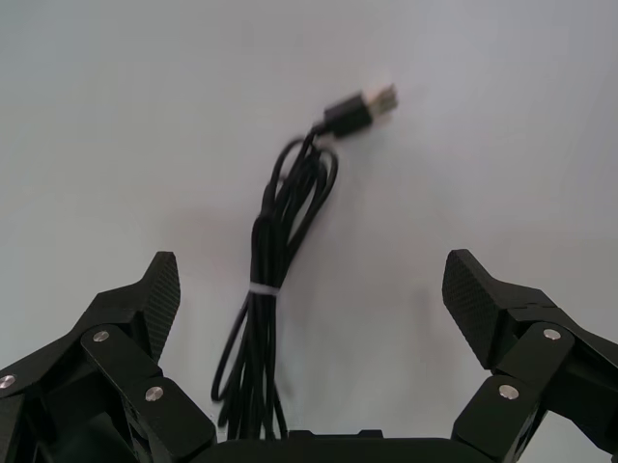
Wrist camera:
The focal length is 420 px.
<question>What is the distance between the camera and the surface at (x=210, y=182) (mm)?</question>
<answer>around 188mm</answer>
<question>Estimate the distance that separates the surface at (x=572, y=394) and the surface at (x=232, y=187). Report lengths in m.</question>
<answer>around 0.141m</answer>
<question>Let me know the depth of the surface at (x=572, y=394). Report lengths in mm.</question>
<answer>around 101mm</answer>
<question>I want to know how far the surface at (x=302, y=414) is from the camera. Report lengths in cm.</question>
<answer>around 17.6cm</answer>
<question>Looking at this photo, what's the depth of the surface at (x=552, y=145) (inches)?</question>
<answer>around 6.8in</answer>
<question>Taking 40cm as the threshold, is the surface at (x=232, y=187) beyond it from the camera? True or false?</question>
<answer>false</answer>
